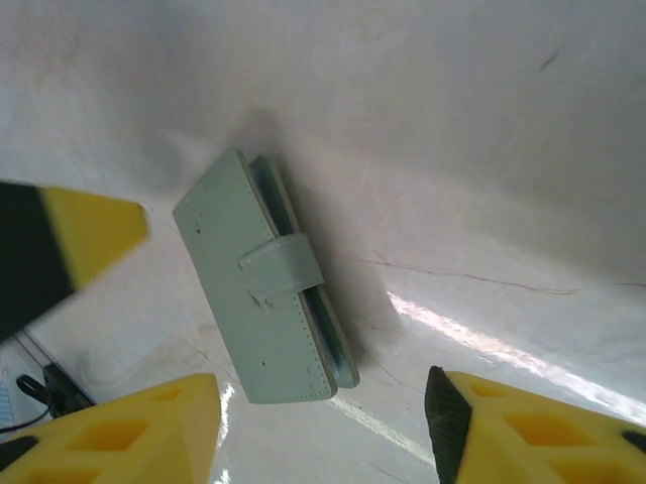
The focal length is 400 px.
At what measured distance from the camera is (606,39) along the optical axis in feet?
0.321

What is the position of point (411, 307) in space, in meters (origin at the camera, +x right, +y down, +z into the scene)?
(0.035, 0.024, 0.150)

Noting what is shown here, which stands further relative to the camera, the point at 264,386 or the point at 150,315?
the point at 150,315

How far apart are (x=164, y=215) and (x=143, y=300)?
7.8 centimetres

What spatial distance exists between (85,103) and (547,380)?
0.302 meters

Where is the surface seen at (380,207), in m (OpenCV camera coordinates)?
(0.023, -0.013, 0.148)

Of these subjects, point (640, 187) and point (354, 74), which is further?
point (354, 74)

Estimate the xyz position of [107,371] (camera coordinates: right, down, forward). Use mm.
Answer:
(-190, 116, 355)

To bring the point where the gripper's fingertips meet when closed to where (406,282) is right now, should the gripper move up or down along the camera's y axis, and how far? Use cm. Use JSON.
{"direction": "up", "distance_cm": 2.0}

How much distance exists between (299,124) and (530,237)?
9.5 centimetres

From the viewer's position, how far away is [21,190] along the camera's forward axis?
11.8cm

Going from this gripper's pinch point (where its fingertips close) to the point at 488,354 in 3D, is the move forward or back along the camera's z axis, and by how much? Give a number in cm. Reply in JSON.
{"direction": "forward", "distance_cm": 4.3}

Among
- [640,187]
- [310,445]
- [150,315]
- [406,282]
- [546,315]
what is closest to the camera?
[640,187]

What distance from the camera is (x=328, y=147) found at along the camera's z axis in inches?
6.11

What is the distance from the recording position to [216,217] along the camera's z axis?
17.5 centimetres

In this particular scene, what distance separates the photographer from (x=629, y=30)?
0.312 ft

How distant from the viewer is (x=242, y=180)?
15.8 centimetres

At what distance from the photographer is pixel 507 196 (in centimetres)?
12.0

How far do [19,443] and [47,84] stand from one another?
314mm

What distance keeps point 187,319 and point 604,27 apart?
238mm

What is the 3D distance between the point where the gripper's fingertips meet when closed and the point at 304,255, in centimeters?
6.9

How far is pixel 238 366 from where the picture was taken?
0.622 feet

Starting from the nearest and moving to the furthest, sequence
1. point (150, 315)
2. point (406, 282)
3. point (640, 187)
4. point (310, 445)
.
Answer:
1. point (640, 187)
2. point (406, 282)
3. point (310, 445)
4. point (150, 315)

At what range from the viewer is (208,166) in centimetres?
20.2

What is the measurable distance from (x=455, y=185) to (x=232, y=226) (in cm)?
9.1

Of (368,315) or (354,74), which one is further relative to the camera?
(368,315)

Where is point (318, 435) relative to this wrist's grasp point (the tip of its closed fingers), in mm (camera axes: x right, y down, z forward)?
(-1, 62, 107)
